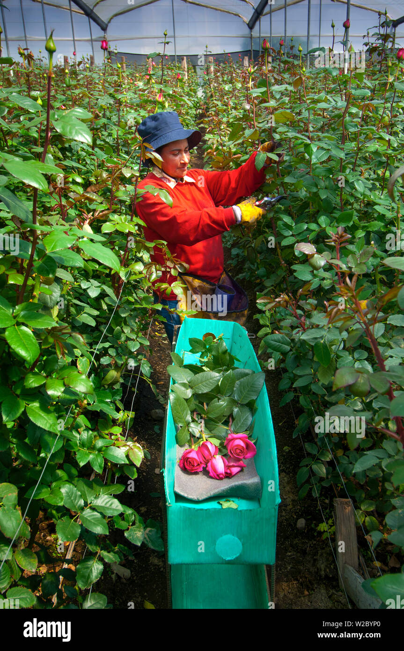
The Euclidean distance from the blue bucket hat at column 166, row 130 to the woman worker at column 193, row 204 measures 38 cm.
Of the two, the green harvest box at column 209, row 515 and the woman worker, the farther is the woman worker.
Relative to the camera, the blue bucket hat sits at a depth of 283 cm.
The depth of the surface at column 289, row 535 is 248 cm.
